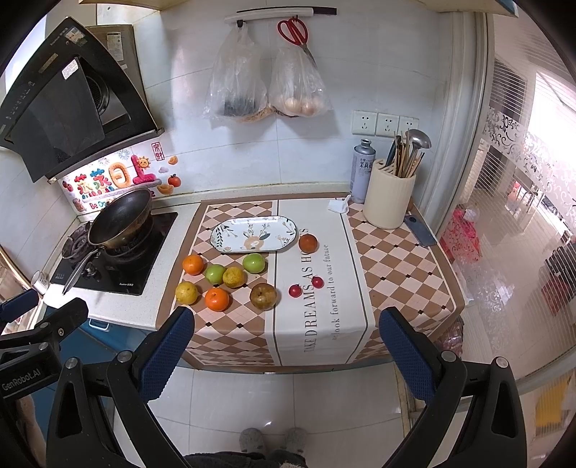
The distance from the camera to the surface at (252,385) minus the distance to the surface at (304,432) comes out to 21.9cm.
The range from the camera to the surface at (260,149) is 75.9cm.
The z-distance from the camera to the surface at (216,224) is 78.9cm.
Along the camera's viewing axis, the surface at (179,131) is 67.3cm out.
